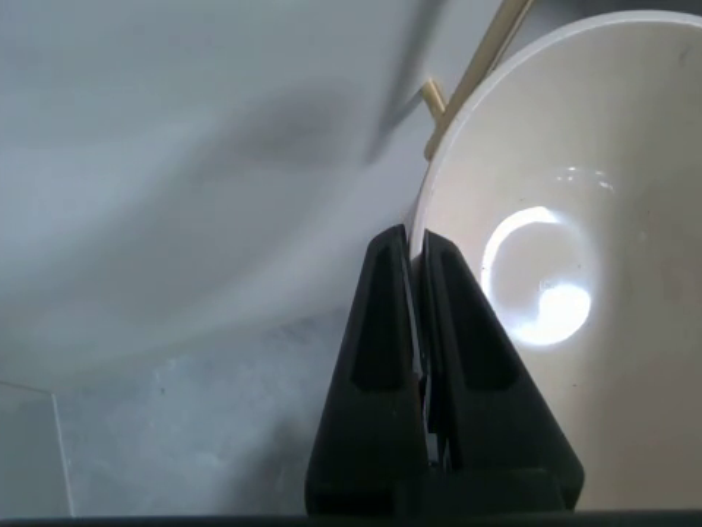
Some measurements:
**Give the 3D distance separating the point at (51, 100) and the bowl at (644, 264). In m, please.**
0.24 meters

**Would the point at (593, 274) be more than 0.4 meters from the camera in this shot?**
nope

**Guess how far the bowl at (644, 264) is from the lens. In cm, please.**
17 centimeters

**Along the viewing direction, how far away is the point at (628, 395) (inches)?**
7 inches

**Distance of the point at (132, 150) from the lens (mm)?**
237 millimeters

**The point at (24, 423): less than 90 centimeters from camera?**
yep

